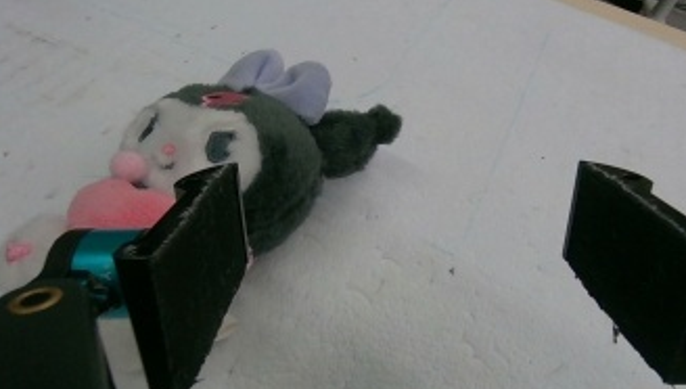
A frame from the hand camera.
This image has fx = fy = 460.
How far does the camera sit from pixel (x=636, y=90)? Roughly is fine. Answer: 27 centimeters or so.
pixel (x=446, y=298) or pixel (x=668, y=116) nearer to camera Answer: Pixel (x=446, y=298) is in front.
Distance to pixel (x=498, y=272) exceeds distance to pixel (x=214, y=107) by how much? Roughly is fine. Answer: By about 3 centimeters.
